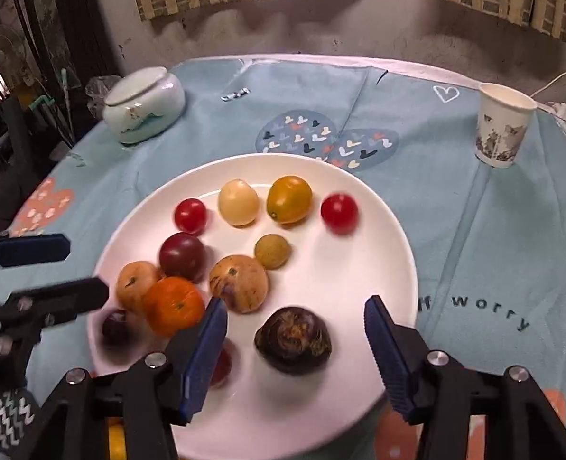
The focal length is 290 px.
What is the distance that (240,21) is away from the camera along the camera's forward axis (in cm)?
87.4

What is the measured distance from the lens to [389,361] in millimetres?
84

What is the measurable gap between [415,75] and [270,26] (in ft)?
2.362

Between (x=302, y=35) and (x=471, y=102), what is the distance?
2.452 feet

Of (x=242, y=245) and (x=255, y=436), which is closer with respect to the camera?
(x=255, y=436)

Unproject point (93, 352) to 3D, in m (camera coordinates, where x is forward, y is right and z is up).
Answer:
(0.170, -0.143, -0.090)

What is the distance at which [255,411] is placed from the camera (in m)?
0.161

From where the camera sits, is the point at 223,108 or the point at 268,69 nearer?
the point at 223,108

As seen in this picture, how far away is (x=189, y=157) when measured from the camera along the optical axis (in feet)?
1.113

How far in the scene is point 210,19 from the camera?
0.896 meters

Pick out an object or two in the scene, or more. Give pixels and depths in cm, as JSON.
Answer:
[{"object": "lidded jar", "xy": [144, 110], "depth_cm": 35.2}, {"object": "paper cup", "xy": [503, 124], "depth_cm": 22.0}, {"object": "white plate", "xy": [376, 222], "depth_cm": 21.1}, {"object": "dark round fruit", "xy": [293, 340], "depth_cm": 16.4}]

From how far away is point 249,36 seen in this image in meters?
0.915

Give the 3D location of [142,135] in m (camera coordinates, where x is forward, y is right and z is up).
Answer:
(0.376, -0.207, 0.137)

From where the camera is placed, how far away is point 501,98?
20.9 cm

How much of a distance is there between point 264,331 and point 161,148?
30.1 cm

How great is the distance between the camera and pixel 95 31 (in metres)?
0.970

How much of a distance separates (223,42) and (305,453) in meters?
1.233

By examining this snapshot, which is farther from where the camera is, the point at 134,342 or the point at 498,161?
the point at 498,161
